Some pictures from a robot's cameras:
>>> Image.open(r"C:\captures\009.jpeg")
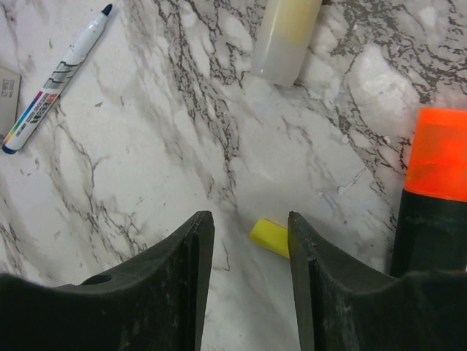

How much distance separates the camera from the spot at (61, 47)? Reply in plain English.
About 21.1 centimetres.
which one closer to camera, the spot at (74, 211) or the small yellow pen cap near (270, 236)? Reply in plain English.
The small yellow pen cap near (270, 236), by the look of it.
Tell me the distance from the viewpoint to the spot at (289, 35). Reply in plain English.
I'd estimate 12.7 centimetres.
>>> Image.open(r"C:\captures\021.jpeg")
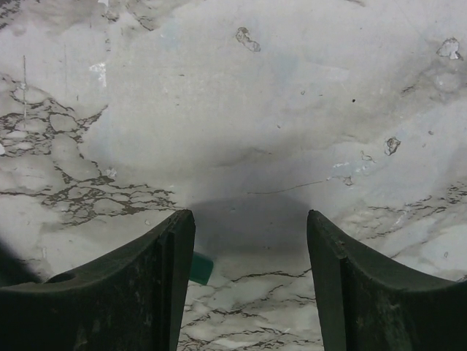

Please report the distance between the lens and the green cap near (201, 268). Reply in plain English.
I'd estimate 16.2 centimetres.
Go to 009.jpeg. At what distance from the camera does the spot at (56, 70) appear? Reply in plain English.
Close to 20.1 centimetres.
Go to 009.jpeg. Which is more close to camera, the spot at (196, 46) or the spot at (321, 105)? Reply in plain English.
That would be the spot at (321, 105).
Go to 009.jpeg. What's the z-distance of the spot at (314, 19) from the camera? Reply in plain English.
13.1 centimetres.
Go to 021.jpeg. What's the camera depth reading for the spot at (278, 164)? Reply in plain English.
14.6 centimetres or so.
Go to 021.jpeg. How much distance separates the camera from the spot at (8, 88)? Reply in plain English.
15.1 centimetres.
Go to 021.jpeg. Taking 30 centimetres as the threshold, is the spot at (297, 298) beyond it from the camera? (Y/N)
N
